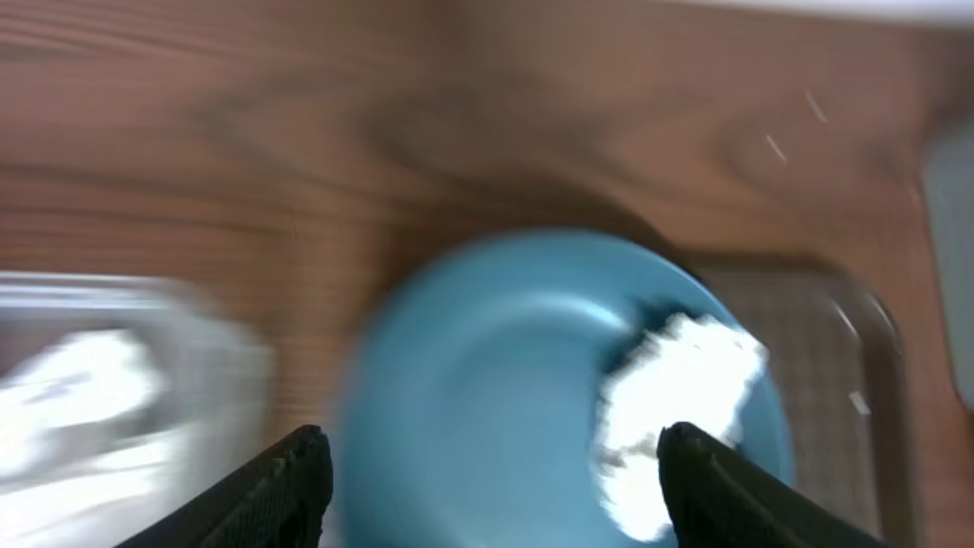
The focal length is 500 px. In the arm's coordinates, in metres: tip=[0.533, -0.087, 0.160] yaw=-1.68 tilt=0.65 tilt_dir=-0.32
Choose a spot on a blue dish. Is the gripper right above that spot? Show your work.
Blue dish: pixel (498, 337)
Going straight down, the gripper lands at: (437, 397)
Offset right in the picture ~ 0.031 m
Offset up in the picture ~ 0.031 m
Picture right, in the arm's axes = (cos(yaw), sin(yaw)) = (cos(-1.68), sin(-1.68)) = (-0.109, -0.994)
Picture up, in the arm's axes = (-sin(yaw), cos(yaw)) = (0.994, -0.109)
Move = offset right * picture right + offset up * picture up = 0.031 * (-0.109, -0.994) + 0.031 * (0.994, -0.109) = (0.027, -0.034) m
Goal = tip + move = (0.533, -0.087) + (0.027, -0.034) = (0.560, -0.121) m
Length of the move = sqrt(0.027**2 + (-0.034)**2) = 0.043 m
Lined up (within 0.02 m)? 0.043 >= 0.02, so no
